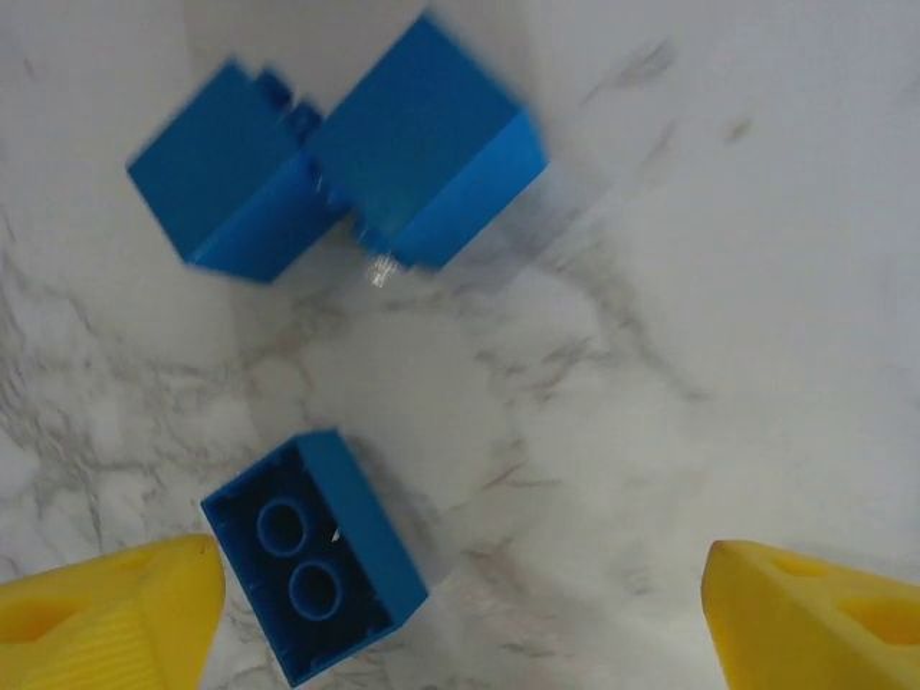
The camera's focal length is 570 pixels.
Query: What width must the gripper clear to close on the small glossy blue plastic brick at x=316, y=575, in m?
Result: 0.036
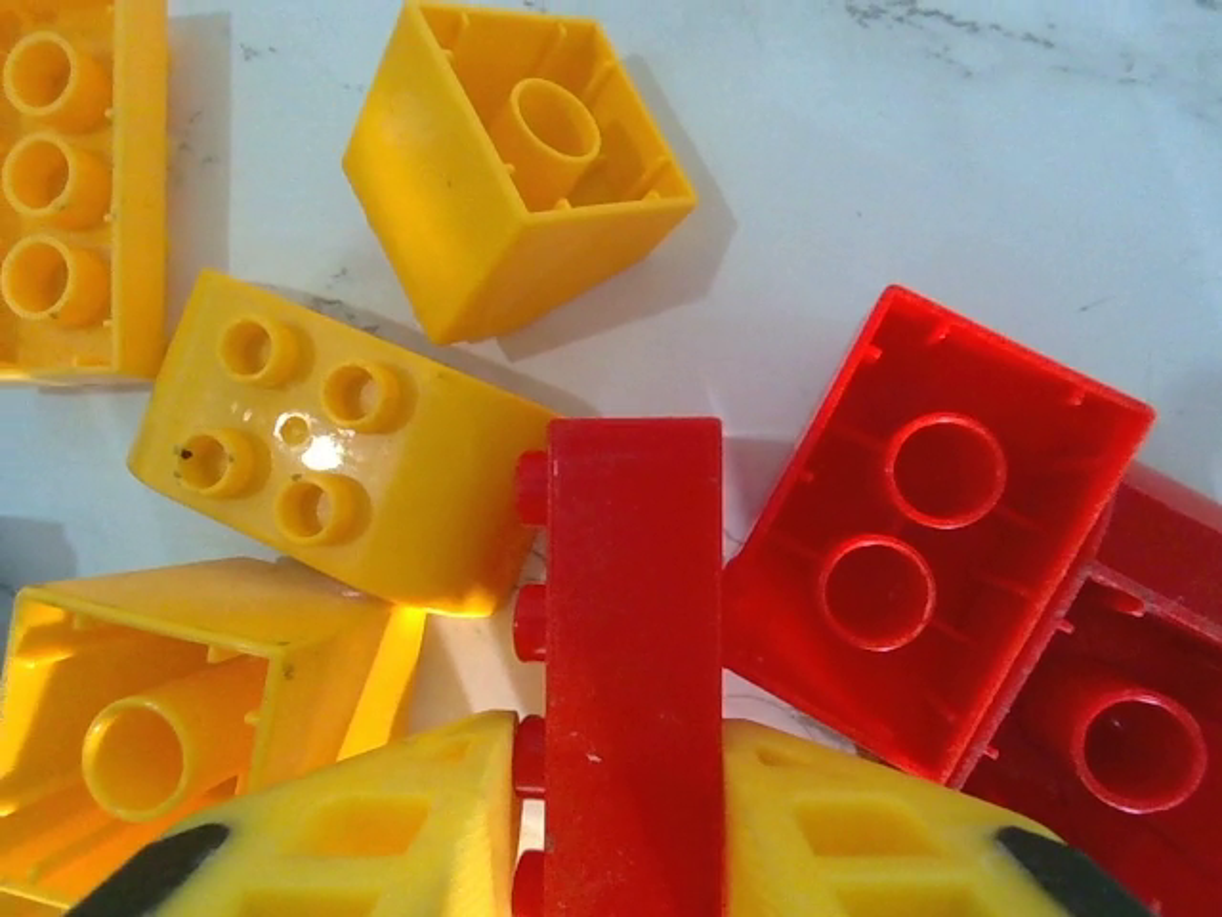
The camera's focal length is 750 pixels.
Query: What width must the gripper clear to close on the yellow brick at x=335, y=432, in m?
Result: 0.030
